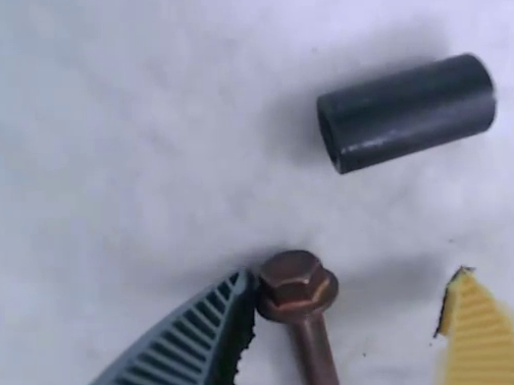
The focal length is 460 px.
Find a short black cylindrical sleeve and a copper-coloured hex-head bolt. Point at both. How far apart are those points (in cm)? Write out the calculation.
Short black cylindrical sleeve: pixel (406, 112), depth ≈ 10.7 cm
Copper-coloured hex-head bolt: pixel (300, 289), depth ≈ 11.9 cm
Offset in the image plane ≈ 5.0 cm
Depth offset = 11.9 - 10.7 = 1.2 cm
Total distance = √(offset in the image plane² + depth offset²) = √(5.0² + 1.2²) = 5.1 cm
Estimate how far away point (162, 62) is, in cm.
10.9
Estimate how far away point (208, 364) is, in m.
0.10
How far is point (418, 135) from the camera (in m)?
0.11
